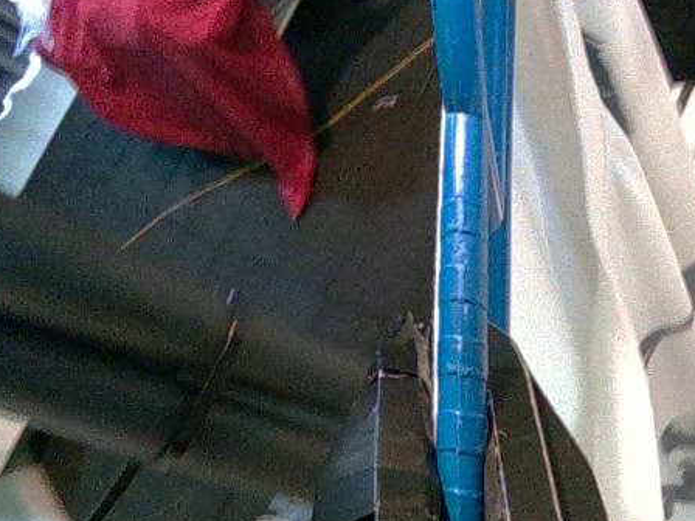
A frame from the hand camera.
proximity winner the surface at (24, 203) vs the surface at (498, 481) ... surface at (498, 481)
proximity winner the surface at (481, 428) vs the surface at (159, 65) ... surface at (481, 428)
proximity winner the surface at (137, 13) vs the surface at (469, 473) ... surface at (469, 473)
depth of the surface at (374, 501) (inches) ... 2.6
